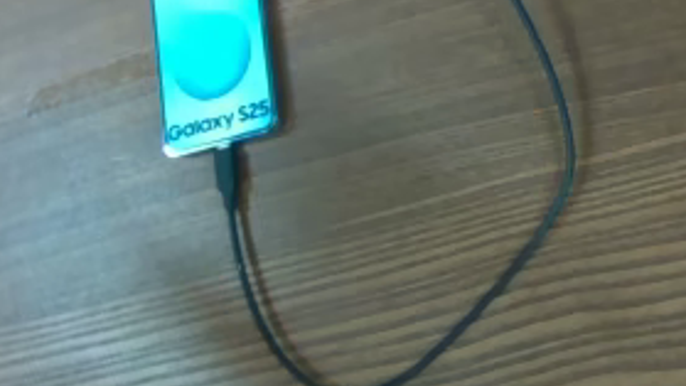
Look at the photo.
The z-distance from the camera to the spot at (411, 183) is 40.8 centimetres.
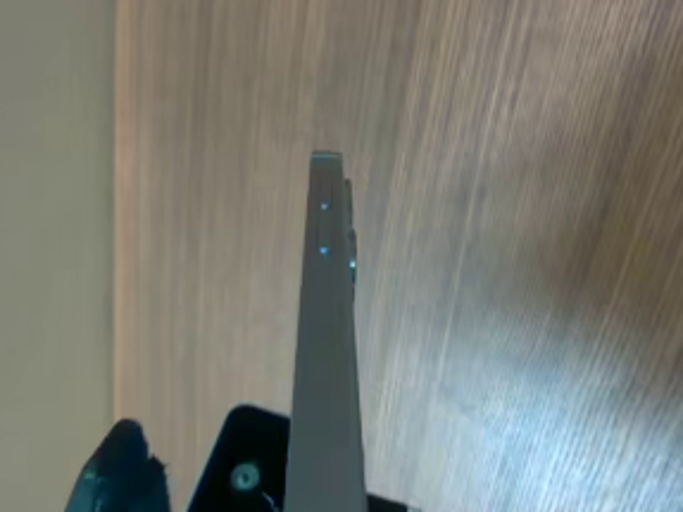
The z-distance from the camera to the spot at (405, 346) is 38.3 centimetres.
